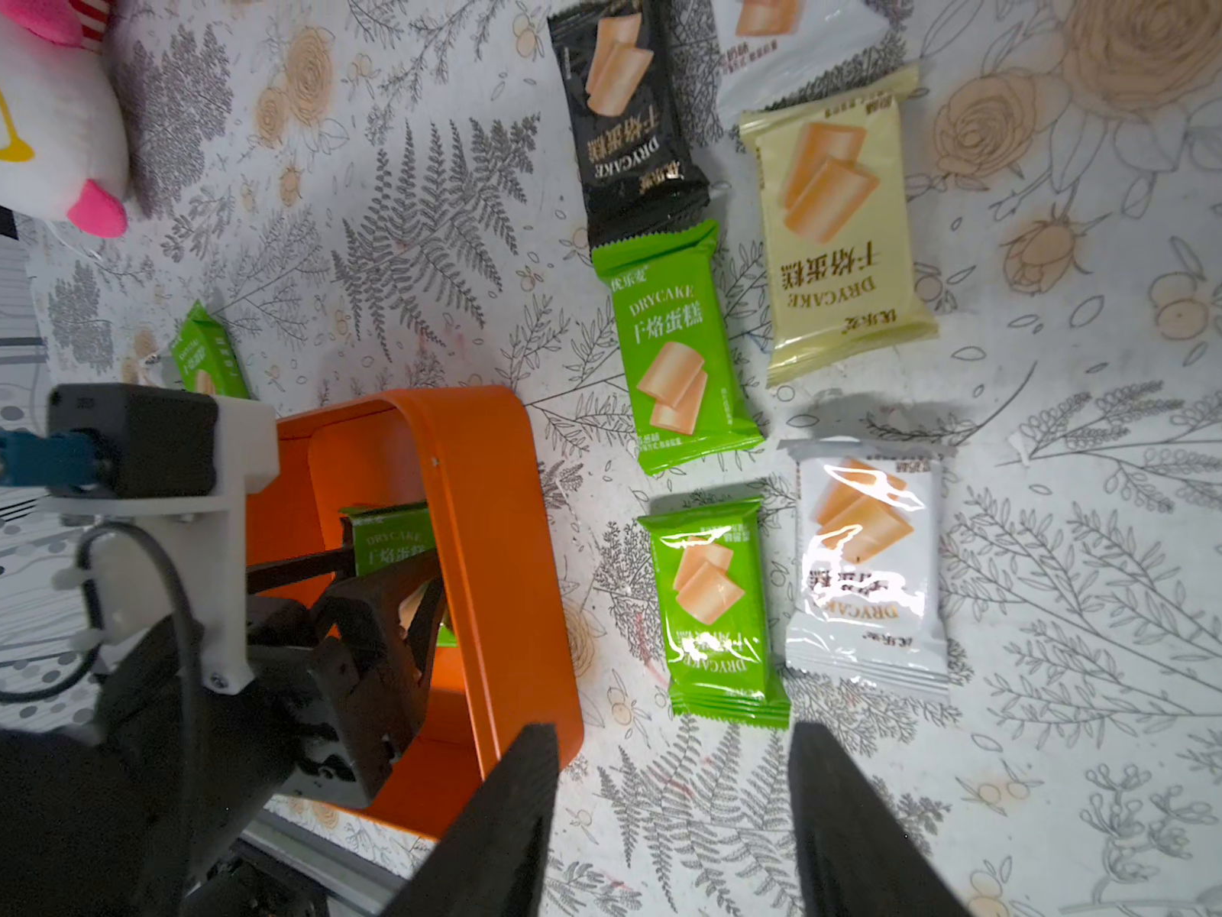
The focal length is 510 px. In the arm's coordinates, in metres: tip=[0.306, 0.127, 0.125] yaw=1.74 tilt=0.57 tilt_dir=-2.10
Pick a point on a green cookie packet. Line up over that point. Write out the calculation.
Green cookie packet: pixel (387, 540)
Spot straight below the gripper: (795, 585)
Offset right in the image: about -0.197 m
Offset up in the image: about -0.006 m (as if seen from straight overhead; perspective puts the point's pixel above the landing spot)
Image right, in the arm's axes = (cos(yaw), sin(yaw)) = (cos(1.74), sin(1.74)) = (-0.168, 0.986)
Image up, in the arm's axes = (-sin(yaw), cos(yaw)) = (-0.986, -0.168)
Move = offset right * image right + offset up * image up = -0.197 * (-0.168, 0.986) + (-0.006) * (-0.986, -0.168) = (0.039, -0.193) m
Target = tip + move = (0.306, 0.127) + (0.039, -0.193) = (0.345, -0.066) m
Length of the move = sqrt(0.039^2 + (-0.193)^2) = 0.197 m
Lined up before the move (within 0.02 m)? 0.197 >= 0.02, so no
